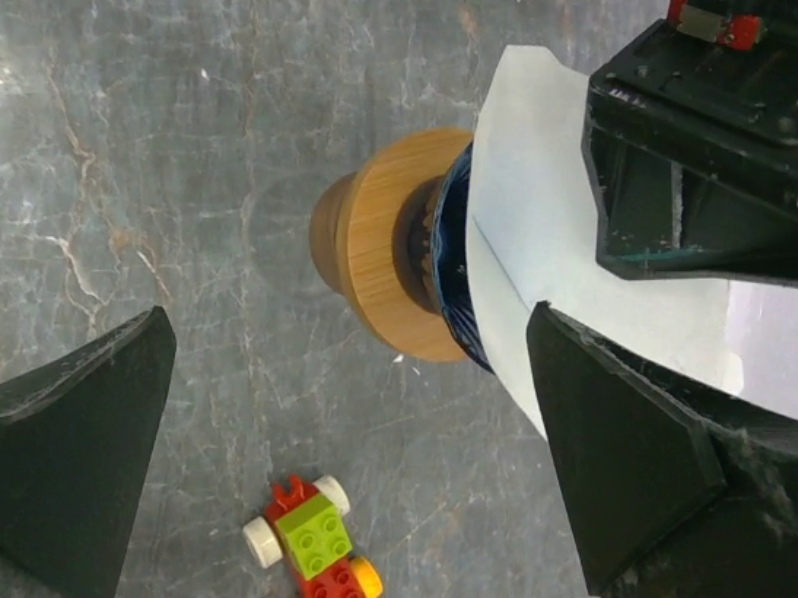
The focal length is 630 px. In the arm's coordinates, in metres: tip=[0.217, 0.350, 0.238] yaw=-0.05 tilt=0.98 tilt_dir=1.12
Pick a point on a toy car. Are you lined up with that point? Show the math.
Toy car: pixel (296, 531)
Where the gripper would land, going straight down: (143, 273)
Gap right in the image ~ 0.070 m
Gap up in the image ~ -0.143 m
Image right, in the arm's axes = (cos(yaw), sin(yaw)) = (cos(-0.05), sin(-0.05)) = (0.999, -0.050)
Image up, in the arm's axes = (-sin(yaw), cos(yaw)) = (0.050, 0.999)
Move = gap right * image right + gap up * image up = 0.070 * (0.999, -0.050) + (-0.143) * (0.050, 0.999) = (0.063, -0.146) m
Goal = tip + move = (0.217, 0.350) + (0.063, -0.146) = (0.280, 0.204) m
Distance to move = sqrt(0.063**2 + (-0.146)**2) = 0.159 m
Lined up (within 0.02 m)? 0.159 >= 0.02, so no
